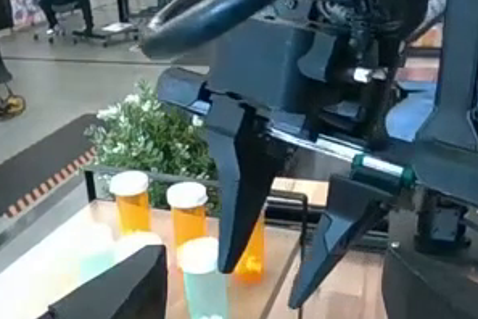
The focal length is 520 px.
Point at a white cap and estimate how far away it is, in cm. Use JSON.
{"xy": [187, 194], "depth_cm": 35.9}
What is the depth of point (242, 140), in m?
0.265
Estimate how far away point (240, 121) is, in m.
0.260
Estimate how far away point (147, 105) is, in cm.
55.5
